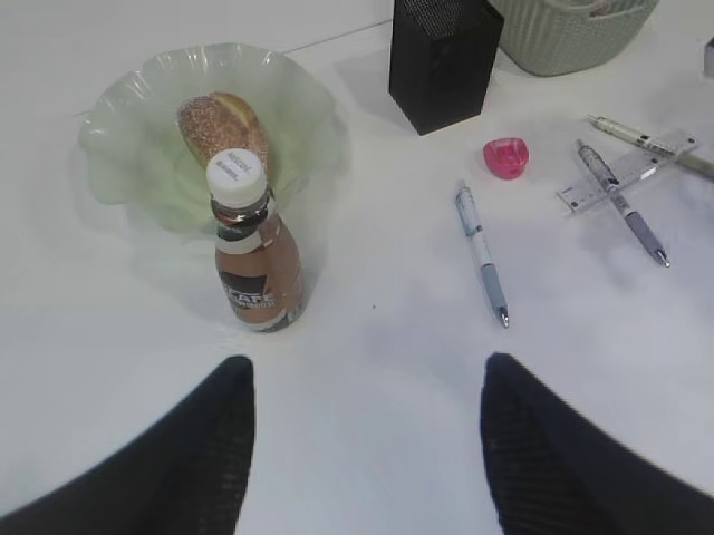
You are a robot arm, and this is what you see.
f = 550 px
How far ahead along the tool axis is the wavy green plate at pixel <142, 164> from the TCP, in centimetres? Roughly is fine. ~39 centimetres
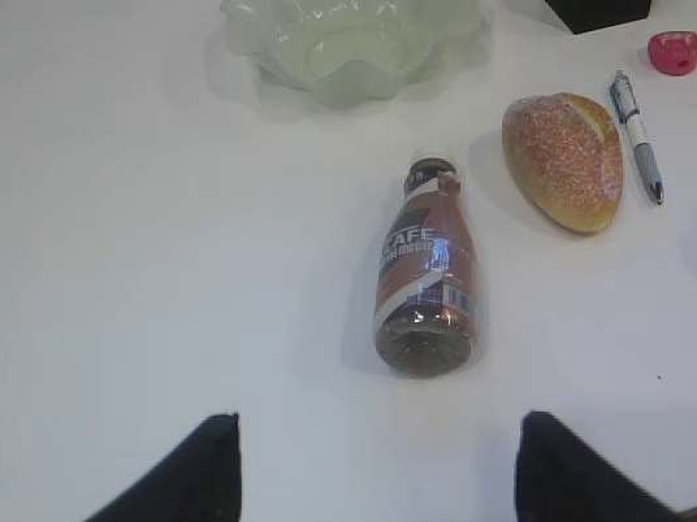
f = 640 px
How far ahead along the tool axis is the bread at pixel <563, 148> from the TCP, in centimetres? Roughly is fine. ~31 centimetres
